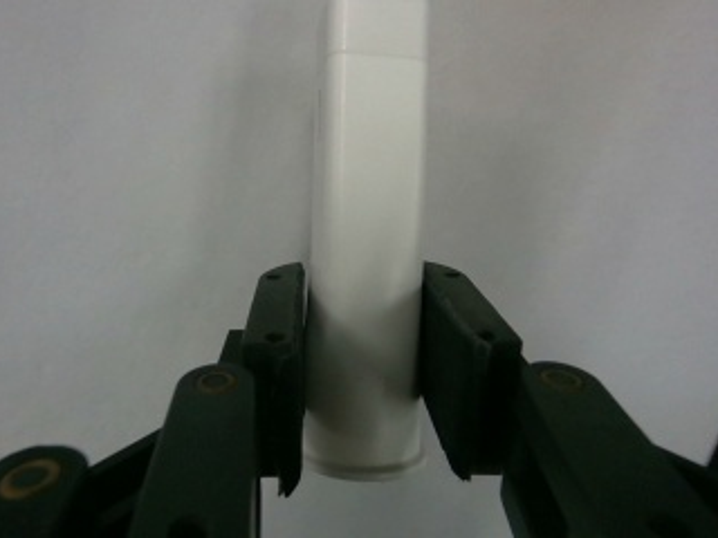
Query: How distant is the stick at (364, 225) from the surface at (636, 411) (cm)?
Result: Roughly 12.4 cm.
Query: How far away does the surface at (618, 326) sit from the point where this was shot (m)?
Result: Close to 0.151 m.
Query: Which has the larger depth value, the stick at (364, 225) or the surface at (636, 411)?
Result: The farther one is the surface at (636, 411).
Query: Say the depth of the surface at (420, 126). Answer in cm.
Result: Roughly 8.1 cm.
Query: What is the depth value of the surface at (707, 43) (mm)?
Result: Looks like 152 mm.
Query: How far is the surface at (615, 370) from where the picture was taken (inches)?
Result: That's 6.0 in.
